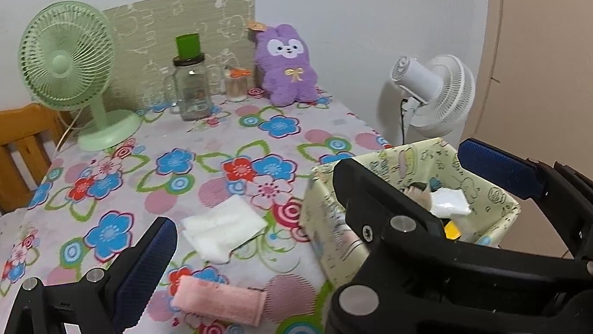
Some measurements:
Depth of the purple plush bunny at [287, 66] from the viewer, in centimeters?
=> 60 cm.
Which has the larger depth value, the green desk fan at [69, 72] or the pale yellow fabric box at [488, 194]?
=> The green desk fan.
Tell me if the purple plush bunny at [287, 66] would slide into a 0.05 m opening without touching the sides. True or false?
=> False.
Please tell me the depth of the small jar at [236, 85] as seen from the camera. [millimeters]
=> 629 mm.
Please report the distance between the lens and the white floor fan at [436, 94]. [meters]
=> 0.71 m.
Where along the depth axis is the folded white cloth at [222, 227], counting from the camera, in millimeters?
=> 288 mm.
